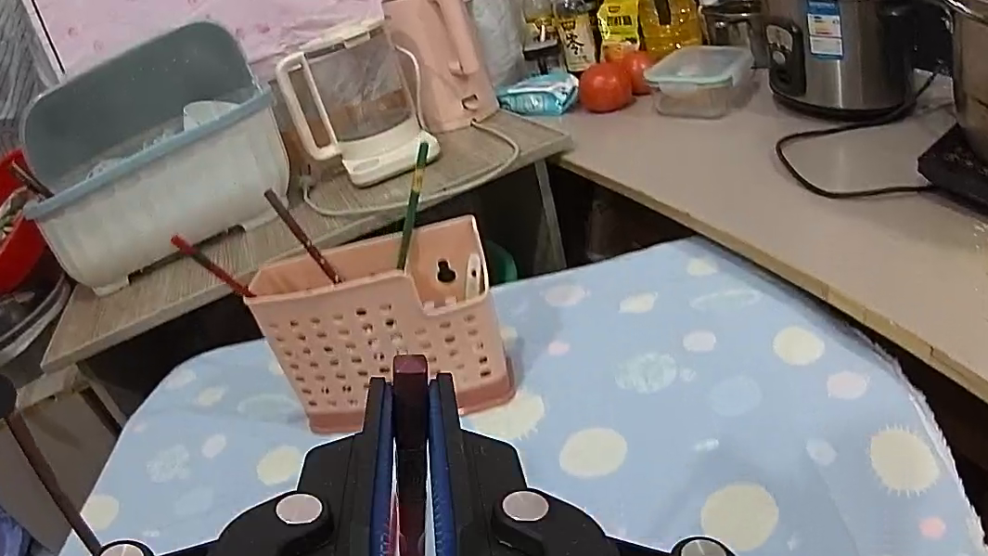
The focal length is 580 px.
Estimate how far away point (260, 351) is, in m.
0.642
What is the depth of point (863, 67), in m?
0.543
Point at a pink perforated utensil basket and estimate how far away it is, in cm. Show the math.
Pixel: (333, 336)
Endpoints: (278, 358), (494, 308)
Size in the image = √((494 - 278)² + (358 - 308)²) = 222 px
True size ≈ 17.9 cm
Depth = focal length · true size / size in the image = 580 · 17.9 / 222 = 46.8 cm
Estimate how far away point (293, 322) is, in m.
0.440
